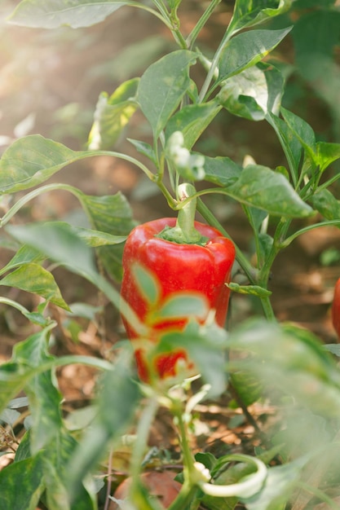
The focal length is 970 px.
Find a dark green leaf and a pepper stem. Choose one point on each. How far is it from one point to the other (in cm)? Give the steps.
Dark green leaf: at (106, 419), depth ~ 45.1 cm
Pepper stem: at (184, 220), depth ~ 71.5 cm
Offset in the image plane ~ 11.0 cm
Depth offset = 71.5 - 45.1 = 26.4 cm
Total distance = sqrt(offset in the image plane**2 + depth offset**2) = sqrt(11.0**2 + 26.4**2) = 28.6 cm
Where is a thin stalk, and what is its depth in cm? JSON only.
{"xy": [142, 439], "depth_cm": 47.4}
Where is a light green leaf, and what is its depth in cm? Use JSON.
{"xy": [41, 390], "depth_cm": 54.0}
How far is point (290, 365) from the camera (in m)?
0.46
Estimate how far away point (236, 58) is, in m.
0.68
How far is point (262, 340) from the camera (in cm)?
45.5
